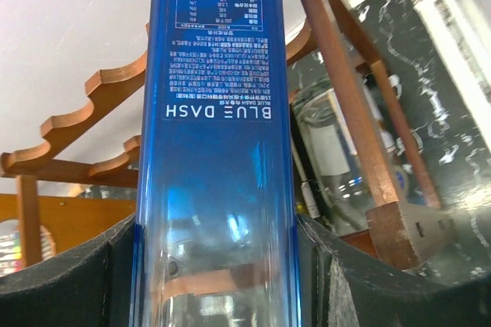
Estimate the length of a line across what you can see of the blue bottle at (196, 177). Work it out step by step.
Physical span ≈ 5.7 cm
Opposite edges: (140, 177), (291, 177)
Span in the image = 291 - 140 = 151 px
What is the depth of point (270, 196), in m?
0.13
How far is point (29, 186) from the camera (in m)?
0.44
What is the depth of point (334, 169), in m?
0.38
